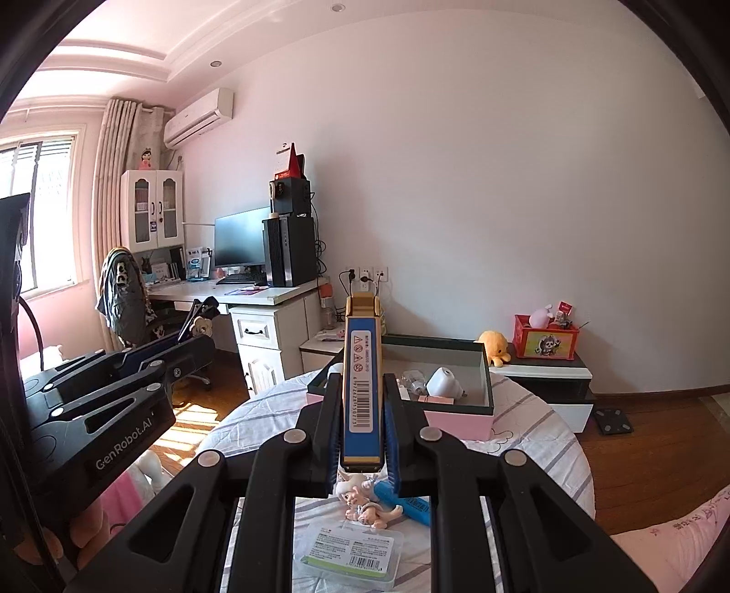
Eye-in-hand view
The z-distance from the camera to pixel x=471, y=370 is 543 mm.
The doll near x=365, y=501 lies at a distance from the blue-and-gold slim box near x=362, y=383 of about 217 mm.
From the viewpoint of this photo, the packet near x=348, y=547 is 182 mm away.
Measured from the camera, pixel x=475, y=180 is 1272 mm away.
